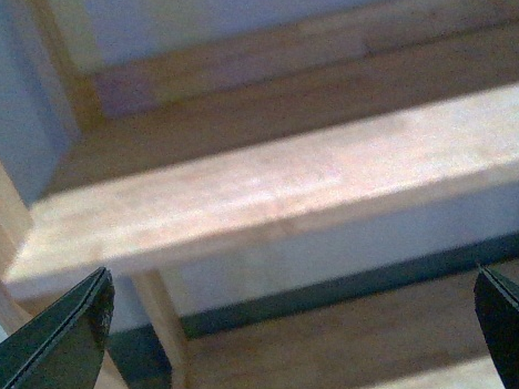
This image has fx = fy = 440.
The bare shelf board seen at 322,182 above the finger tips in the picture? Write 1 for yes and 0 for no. 1
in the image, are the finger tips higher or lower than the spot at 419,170 lower
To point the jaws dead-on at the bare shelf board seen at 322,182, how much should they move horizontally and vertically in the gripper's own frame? 3.7 cm to the right, then 7.9 cm down
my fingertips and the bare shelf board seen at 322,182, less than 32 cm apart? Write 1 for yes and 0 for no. 1
